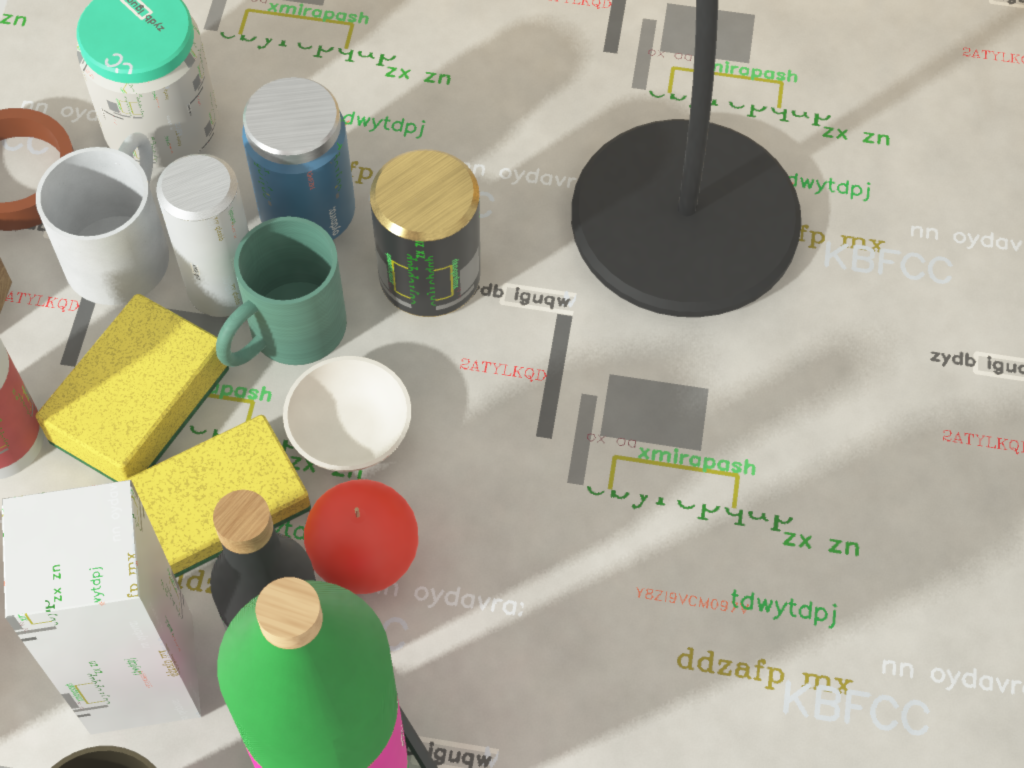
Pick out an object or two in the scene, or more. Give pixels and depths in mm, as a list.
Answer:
- jar (299,154): 1159 mm
- mug (99,207): 1255 mm

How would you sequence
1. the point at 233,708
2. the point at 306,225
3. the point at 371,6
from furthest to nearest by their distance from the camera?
the point at 371,6
the point at 306,225
the point at 233,708

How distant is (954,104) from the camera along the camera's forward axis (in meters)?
1.329

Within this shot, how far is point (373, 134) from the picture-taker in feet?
4.301

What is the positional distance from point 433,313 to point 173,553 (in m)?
0.254

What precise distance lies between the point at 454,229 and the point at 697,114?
181 mm

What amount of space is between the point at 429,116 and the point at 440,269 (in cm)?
19.2

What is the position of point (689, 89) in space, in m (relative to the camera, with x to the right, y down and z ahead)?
(0.138, -0.229, 1.334)

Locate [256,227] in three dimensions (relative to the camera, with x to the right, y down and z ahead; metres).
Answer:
(-0.174, -0.107, 1.169)

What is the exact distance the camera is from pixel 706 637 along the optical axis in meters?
1.126

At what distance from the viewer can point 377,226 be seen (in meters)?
1.159

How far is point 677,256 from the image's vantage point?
1.241m

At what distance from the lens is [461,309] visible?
4.067 ft

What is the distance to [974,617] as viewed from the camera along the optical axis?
1.134 metres

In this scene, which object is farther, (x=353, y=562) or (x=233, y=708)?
(x=353, y=562)

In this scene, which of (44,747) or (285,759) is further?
(44,747)

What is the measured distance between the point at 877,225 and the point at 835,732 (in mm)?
391

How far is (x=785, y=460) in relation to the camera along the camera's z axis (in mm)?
1186
